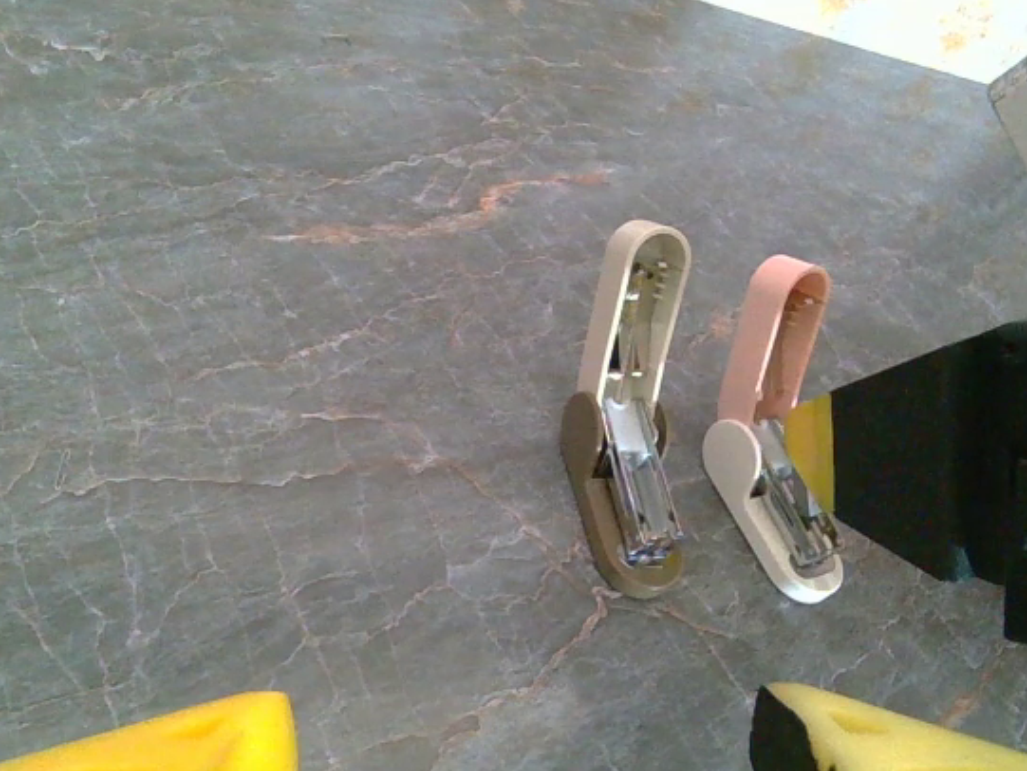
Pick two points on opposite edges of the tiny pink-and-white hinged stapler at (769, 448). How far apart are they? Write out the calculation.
True size ~ 10.4 cm
Opposite edges: (762, 265), (775, 584)
Apparent size = sqrt((775 - 762)**2 + (584 - 265)**2) = 319 px
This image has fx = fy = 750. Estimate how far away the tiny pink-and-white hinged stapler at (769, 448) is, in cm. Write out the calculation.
Distance from the camera = focal length * true size / apparent size = 750 * 10.4 / 319 = 24.5 cm
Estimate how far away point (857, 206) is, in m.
0.438
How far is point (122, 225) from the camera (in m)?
0.244
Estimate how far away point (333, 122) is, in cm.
31.5
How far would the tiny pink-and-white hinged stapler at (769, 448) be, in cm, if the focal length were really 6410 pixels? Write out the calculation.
Distance from the camera = focal length * true size / apparent size = 6410 * 10.4 / 319 = 209.0 cm
